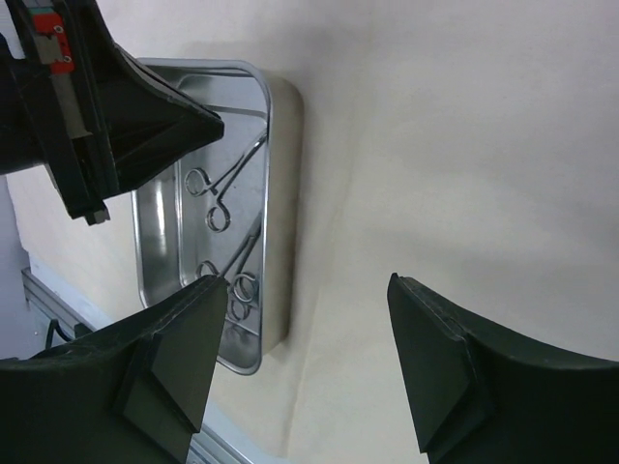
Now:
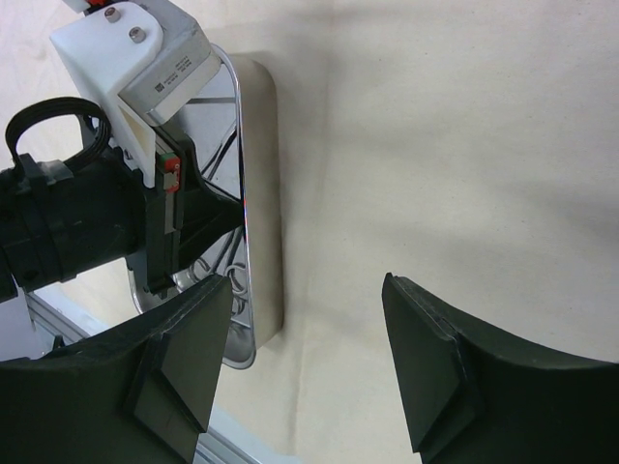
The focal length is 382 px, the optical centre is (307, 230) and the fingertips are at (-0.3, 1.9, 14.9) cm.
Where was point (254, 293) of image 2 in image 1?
[265, 302]
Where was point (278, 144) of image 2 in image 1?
[300, 164]
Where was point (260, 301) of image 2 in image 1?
[269, 310]
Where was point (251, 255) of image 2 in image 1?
[266, 264]
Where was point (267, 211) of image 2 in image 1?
[283, 225]
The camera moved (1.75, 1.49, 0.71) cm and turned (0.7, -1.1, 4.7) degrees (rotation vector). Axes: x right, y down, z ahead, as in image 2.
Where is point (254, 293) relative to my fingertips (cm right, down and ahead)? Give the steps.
Match in image 1: (265, 302)
Lens distortion: small
Without the rotation = (265, 302) rotated by (-0.7, 1.1, -4.7) degrees = (279, 310)
Disparity in x = 279 − 254 = 25 px
Pixels from centre = 279 − 307 = -28 px
Depth = (focal length × move right − pixels from centre × move ahead) ÷ disparity = (382 × 1.75 − (-28) × 0.71) ÷ 25 = (668.5 − (-19.88)) ÷ 25 = 688.38 ÷ 25 = 27.5 cm
Right of the camera = (x − centre x) × depth ÷ focal length = (254 − 307) × 27.5 ÷ 382 = -3.8 cm
Down from the camera = (y − centre y) × depth ÷ focal length = (293 − 230) × 27.5 ÷ 382 = 4.5 cm
From the fingertips = (right, down, depth) − fingertips = (-3.8, 4.5, 27.5) − (-0.3, 1.9, 14.9) = (-3.5, 2.6, 12.6) cm
Between the fingers? no
